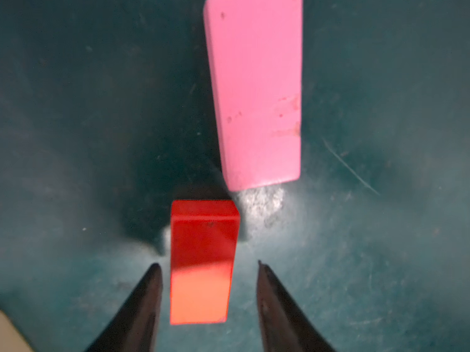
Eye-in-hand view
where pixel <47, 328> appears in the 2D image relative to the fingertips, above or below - Below
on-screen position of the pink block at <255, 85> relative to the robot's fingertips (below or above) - Above
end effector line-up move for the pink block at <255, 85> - Right by 1 cm; up by 8 cm
